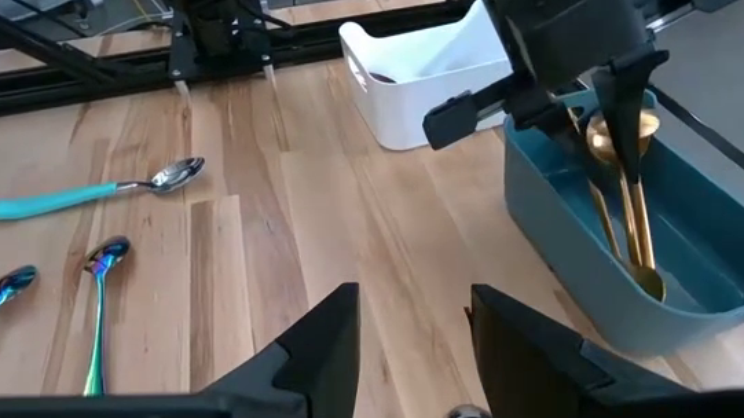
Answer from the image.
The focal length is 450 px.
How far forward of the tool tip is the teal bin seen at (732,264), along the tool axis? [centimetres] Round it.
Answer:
Around 20 centimetres to go.
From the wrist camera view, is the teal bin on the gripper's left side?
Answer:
No
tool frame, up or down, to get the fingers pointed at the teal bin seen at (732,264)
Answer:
Move the gripper down.
